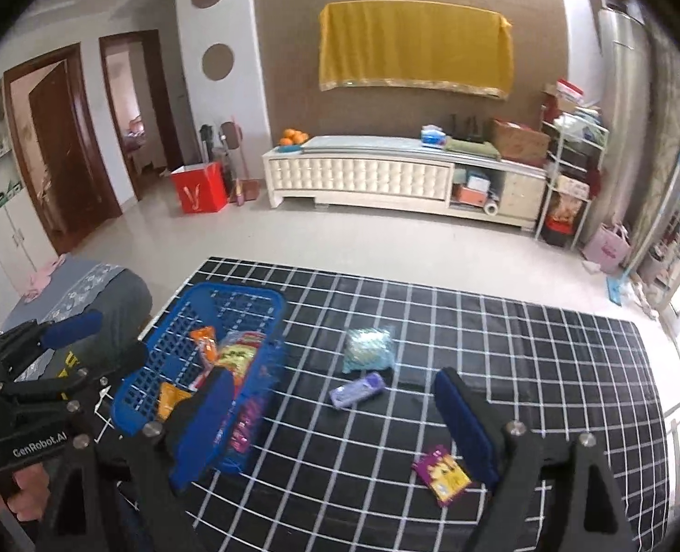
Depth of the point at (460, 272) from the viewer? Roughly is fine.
1.3 m
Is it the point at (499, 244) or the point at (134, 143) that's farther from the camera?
The point at (134, 143)
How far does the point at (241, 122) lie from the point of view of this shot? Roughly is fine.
1.8 m
